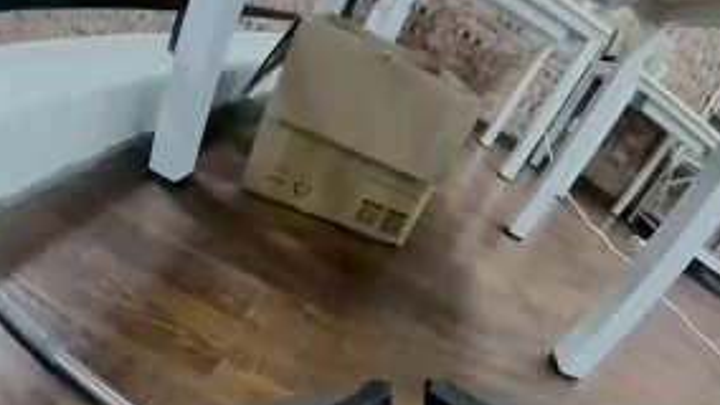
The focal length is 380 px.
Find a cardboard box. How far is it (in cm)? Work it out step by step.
Pixel: (363, 130)
Endpoints: (273, 96), (450, 165)
Size in the image = √((450 − 273)² + (165 − 96)²) = 190 px
Real size ≈ 28.1 cm
Depth = focal length × real size / size in the image = 380 × 28.1 / 190 = 56.2 cm
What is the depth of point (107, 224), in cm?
39.4
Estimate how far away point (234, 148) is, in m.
0.70
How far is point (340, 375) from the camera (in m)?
0.39
